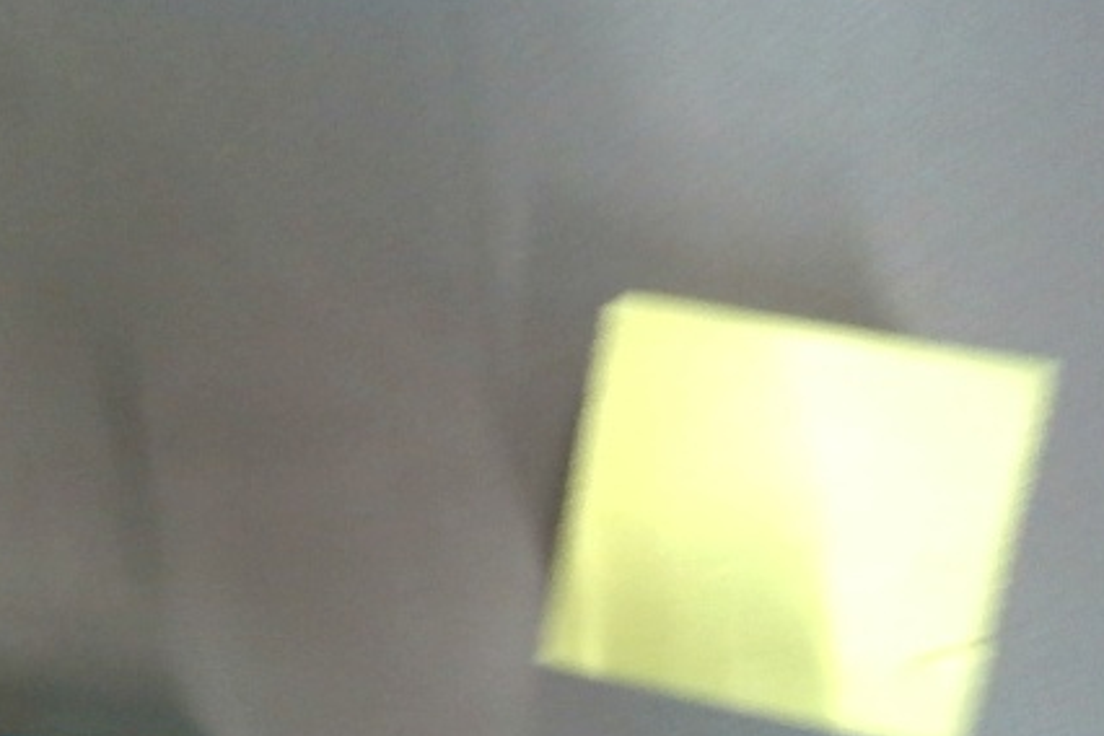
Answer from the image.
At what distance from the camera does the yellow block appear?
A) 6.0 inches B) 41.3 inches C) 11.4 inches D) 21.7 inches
A)
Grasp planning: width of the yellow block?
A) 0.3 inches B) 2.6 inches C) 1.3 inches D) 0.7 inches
B)
